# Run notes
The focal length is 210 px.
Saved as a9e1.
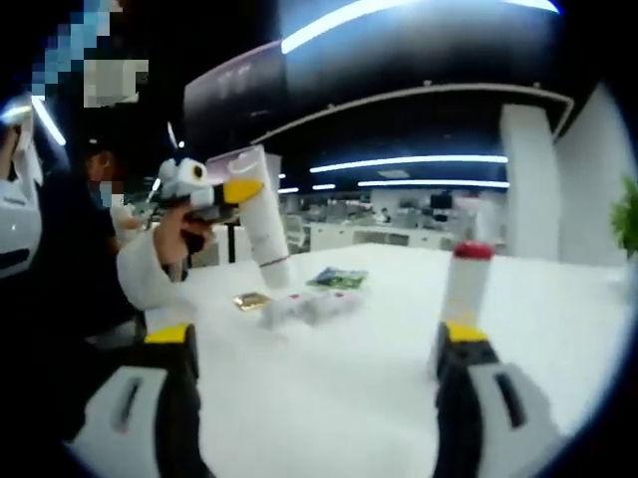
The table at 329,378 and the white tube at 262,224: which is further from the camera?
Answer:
the white tube
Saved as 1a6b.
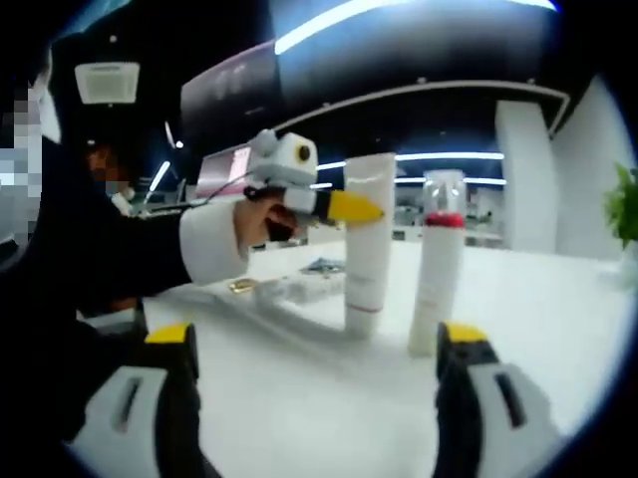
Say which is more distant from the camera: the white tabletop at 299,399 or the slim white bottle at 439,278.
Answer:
the slim white bottle
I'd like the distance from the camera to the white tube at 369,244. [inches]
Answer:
~7.4 in
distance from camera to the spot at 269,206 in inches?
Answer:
~10.2 in
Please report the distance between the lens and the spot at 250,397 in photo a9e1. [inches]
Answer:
~5.2 in
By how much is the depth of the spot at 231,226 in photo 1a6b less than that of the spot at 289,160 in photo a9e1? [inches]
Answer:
193.6 in
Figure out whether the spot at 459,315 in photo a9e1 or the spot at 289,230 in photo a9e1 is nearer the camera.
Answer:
the spot at 459,315 in photo a9e1
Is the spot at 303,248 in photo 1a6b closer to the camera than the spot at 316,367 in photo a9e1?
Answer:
no
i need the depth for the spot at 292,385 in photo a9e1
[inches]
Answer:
~6.0 in
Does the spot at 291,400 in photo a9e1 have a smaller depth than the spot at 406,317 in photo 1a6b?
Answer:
yes
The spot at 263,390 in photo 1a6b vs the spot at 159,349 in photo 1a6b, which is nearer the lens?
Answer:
the spot at 159,349 in photo 1a6b
